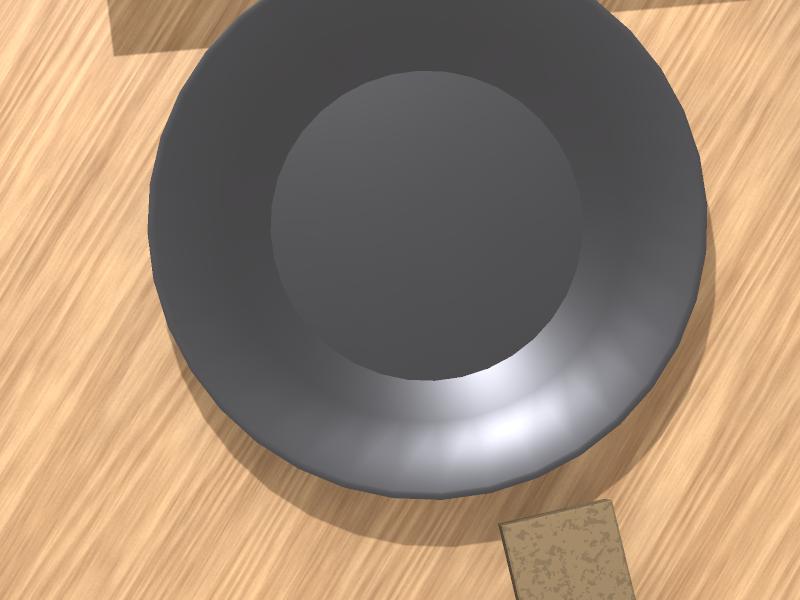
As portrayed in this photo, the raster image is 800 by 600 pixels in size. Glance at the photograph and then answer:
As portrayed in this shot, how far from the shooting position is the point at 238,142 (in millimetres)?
731

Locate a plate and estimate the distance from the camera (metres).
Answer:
(427, 235), 0.735 metres

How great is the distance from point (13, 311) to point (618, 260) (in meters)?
0.246

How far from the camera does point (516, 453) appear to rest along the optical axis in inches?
28.05

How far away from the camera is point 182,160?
2.367 ft

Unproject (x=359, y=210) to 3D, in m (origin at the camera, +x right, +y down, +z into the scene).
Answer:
(-0.016, -0.036, 0.736)

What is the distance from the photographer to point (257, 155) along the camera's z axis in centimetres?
73.4

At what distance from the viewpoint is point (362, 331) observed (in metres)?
0.732

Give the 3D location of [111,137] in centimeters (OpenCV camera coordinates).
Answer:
(-11.8, -6.6, 74.3)

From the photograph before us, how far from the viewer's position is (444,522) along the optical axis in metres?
0.729

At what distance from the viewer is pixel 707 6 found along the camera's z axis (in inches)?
29.43

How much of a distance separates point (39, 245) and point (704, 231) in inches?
10.55

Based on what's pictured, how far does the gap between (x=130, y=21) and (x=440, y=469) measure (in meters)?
0.224

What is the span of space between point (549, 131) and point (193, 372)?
17.4cm

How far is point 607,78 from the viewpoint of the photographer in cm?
72.8
